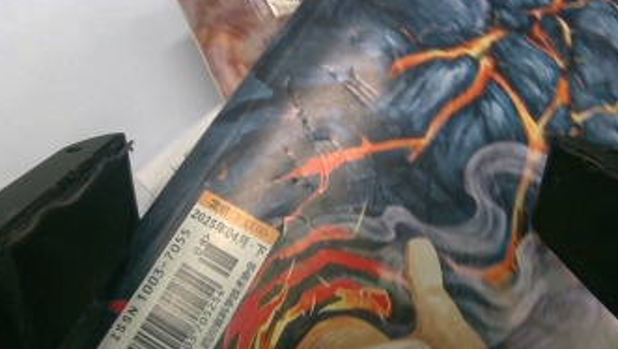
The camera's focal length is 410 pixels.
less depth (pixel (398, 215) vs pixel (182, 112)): pixel (398, 215)
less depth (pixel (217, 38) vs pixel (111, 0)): pixel (217, 38)
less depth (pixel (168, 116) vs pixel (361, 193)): pixel (361, 193)
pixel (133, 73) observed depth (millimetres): 137
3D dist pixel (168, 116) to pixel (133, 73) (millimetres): 21
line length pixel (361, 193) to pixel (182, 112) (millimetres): 76
